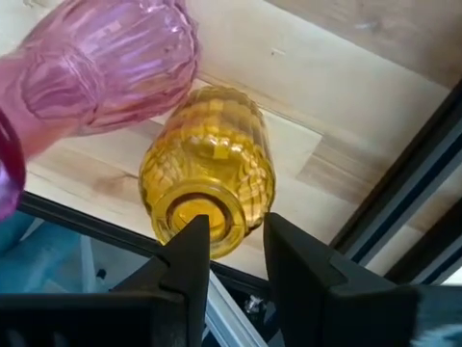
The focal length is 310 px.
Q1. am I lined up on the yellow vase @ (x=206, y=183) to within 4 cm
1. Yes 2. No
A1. 1

